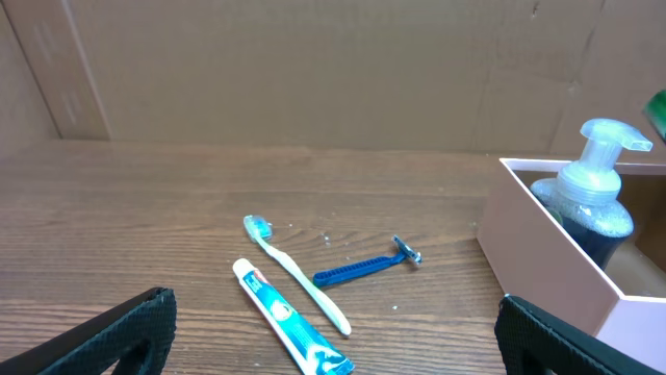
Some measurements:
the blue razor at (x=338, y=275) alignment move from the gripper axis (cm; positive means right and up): 0.4, -14.5
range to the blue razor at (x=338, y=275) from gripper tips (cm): 23.4
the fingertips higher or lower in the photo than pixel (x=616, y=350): higher
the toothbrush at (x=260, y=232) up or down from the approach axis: down
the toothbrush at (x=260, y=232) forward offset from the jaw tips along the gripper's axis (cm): 24.9
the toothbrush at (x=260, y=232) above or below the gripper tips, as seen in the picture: above
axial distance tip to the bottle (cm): 16.1
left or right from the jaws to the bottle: right
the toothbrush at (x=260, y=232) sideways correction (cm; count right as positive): -8.3
